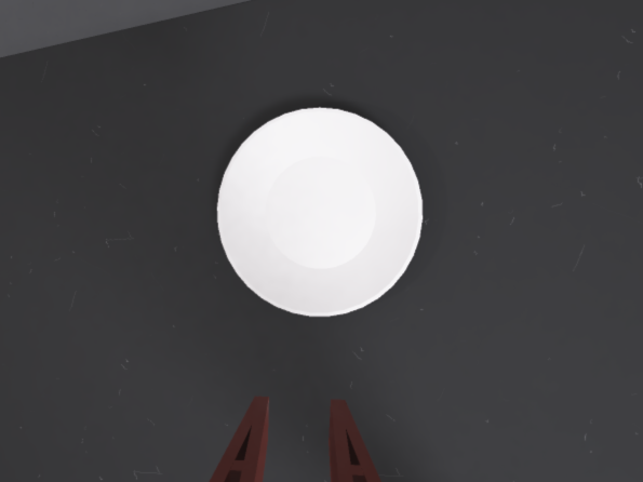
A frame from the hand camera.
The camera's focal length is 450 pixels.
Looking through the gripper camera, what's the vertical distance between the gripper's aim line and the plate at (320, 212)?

up 0.4 cm

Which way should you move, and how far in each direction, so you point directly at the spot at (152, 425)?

left 15.9 cm, down 22.1 cm

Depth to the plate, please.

41.8 cm

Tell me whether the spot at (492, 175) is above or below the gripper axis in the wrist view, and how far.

up 4.0 cm

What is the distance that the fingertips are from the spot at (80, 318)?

43.6 cm

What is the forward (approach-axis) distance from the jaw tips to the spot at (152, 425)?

31.0 cm

